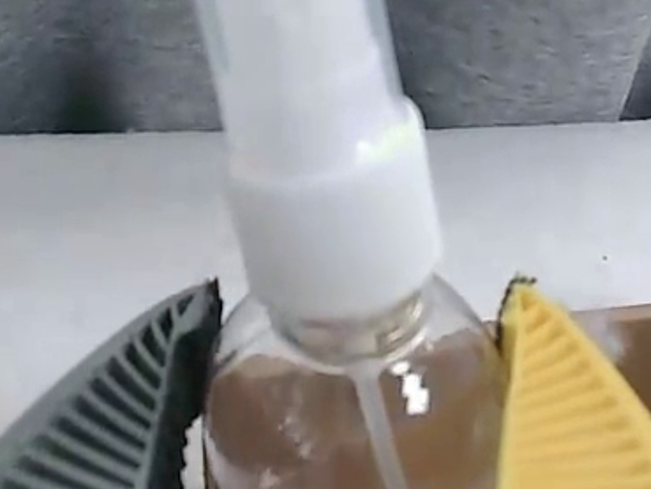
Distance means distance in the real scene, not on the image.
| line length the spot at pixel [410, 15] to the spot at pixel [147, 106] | 121mm |
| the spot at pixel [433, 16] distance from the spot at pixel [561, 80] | 69mm |
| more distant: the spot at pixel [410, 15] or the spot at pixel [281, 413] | The spot at pixel [410, 15] |
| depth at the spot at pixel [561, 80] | 358mm |
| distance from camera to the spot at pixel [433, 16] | 335mm |
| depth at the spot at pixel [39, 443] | 94mm |
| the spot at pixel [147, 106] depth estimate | 345mm |
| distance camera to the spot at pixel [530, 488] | 94mm |
